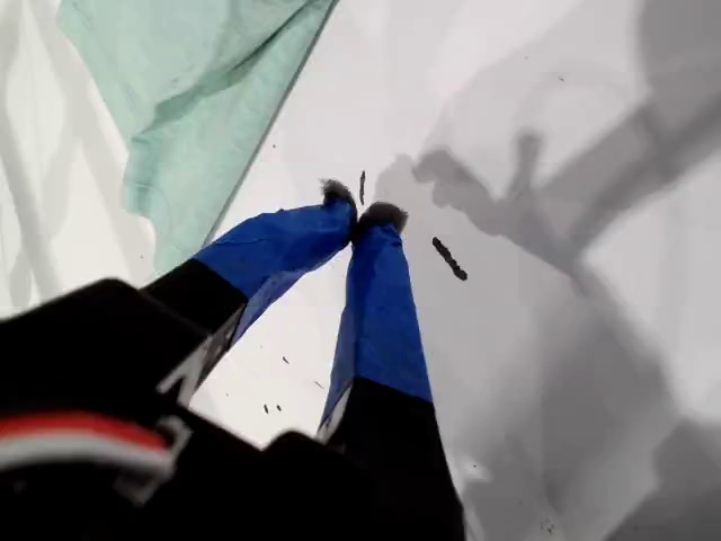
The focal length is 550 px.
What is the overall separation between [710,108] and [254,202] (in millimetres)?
159

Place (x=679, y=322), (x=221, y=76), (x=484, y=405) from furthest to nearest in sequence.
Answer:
(x=221, y=76) > (x=484, y=405) > (x=679, y=322)

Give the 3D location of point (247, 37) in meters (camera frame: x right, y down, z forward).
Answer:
(-0.038, -0.080, 0.191)

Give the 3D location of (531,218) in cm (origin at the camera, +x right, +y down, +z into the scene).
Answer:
(4.4, -1.3, 14.0)

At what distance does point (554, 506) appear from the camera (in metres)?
0.15

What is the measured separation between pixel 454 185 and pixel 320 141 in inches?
2.22

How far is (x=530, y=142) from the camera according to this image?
136 mm

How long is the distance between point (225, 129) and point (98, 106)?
14.0cm

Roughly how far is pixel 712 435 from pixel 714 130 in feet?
0.21

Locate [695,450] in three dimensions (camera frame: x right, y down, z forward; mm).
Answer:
(76, 40, 124)

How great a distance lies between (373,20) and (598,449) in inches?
5.24

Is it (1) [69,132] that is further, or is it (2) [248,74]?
(1) [69,132]

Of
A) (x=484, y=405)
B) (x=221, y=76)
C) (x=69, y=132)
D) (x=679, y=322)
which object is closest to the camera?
(x=679, y=322)

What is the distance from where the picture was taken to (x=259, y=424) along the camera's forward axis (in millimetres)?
253

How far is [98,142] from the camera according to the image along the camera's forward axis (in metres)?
0.33

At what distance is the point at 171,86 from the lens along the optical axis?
9.37 inches

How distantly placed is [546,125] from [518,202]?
0.78 inches

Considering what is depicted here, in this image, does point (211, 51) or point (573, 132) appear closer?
point (573, 132)

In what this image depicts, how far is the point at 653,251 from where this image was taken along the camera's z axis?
0.12m

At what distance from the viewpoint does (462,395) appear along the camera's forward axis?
16.7 cm

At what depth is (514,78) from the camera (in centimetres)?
13.6

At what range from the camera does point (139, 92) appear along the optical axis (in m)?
0.26

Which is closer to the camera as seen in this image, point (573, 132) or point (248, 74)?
point (573, 132)
